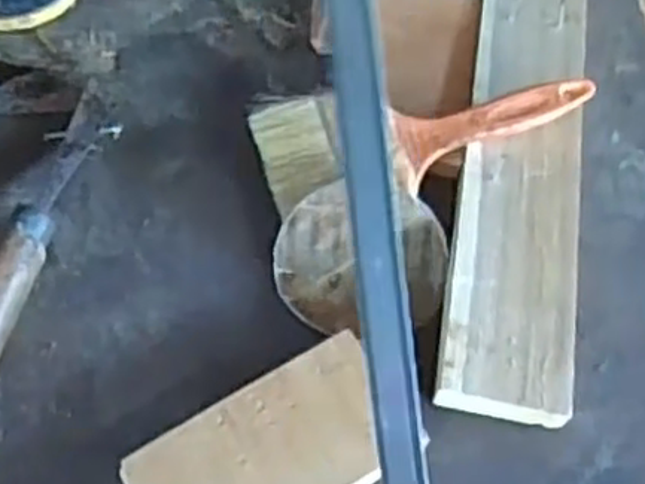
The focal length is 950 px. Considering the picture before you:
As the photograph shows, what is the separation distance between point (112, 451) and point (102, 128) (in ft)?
0.641

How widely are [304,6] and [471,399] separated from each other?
0.285 m

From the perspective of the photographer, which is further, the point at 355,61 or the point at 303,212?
the point at 303,212

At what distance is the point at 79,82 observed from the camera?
575mm

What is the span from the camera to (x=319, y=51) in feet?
1.950

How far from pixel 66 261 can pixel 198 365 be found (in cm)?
9.4

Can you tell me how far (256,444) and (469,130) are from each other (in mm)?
216

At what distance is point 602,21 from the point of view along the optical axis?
0.637 m

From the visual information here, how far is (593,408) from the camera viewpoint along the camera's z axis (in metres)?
0.492

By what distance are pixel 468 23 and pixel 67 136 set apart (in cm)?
25.6

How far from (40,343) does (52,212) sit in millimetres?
77

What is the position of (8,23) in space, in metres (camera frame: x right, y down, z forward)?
(-0.194, -0.135, 0.588)

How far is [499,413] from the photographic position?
466 millimetres

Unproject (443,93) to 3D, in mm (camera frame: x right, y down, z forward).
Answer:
(72, -89, 575)

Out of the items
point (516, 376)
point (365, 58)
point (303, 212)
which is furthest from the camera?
point (303, 212)

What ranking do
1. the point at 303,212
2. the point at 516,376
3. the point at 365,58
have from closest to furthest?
1. the point at 365,58
2. the point at 516,376
3. the point at 303,212

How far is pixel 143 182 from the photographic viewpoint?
54.2 centimetres

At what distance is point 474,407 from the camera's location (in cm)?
46.6

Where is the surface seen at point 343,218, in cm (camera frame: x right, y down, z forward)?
(1.1, -1.3, 52.3)

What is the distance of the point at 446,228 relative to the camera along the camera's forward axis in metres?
0.533

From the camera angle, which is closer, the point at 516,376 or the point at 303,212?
the point at 516,376

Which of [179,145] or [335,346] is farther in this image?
[179,145]

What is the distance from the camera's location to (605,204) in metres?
0.561
